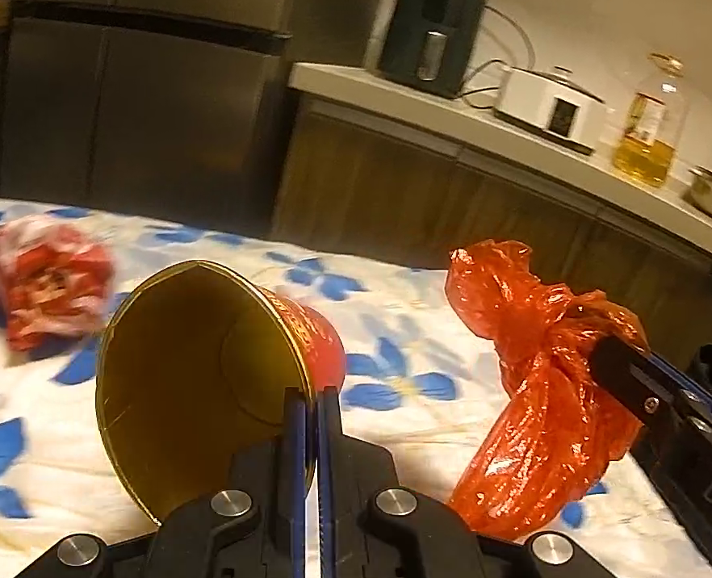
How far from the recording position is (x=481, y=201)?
909 millimetres

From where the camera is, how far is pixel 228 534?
2.86 inches

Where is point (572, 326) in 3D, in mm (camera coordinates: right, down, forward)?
(85, 15, 182)

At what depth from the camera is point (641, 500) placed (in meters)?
0.318

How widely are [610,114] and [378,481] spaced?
147.2 centimetres

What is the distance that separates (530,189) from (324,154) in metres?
0.400

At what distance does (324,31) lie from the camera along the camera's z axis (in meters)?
0.952

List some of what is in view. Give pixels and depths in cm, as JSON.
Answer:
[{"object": "crumpled wrapper", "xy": [41, 286], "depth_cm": 25.3}]

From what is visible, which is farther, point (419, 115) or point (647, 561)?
point (419, 115)

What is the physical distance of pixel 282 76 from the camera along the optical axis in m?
0.846

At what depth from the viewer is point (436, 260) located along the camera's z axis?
97.4 cm

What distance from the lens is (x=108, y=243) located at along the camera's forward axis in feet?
1.296

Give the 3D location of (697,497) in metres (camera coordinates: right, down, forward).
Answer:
(0.075, 0.045, 0.083)

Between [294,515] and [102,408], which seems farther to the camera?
[102,408]

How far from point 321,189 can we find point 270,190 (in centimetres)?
10.5

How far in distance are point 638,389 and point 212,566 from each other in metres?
0.139

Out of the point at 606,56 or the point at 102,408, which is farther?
the point at 606,56

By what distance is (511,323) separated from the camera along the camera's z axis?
0.200m
